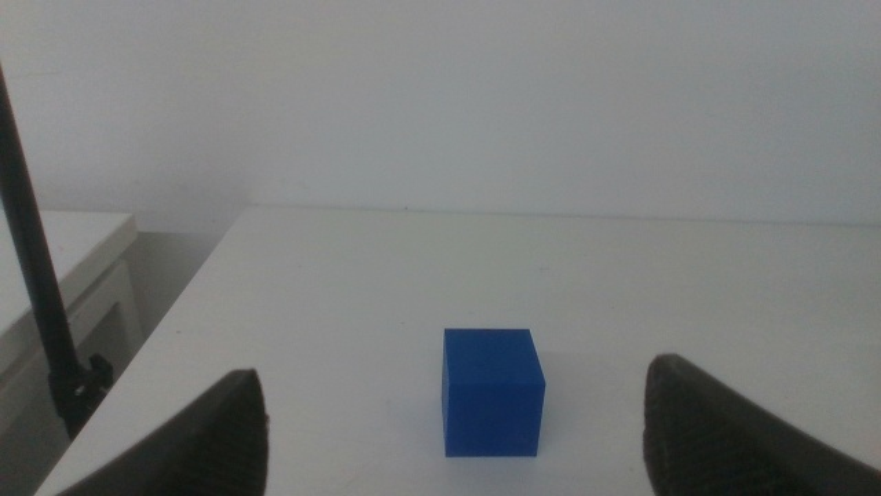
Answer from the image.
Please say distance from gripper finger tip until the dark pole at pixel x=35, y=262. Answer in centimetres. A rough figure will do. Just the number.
43

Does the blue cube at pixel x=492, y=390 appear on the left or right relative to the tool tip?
right

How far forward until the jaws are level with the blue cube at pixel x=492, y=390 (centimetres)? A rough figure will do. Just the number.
17

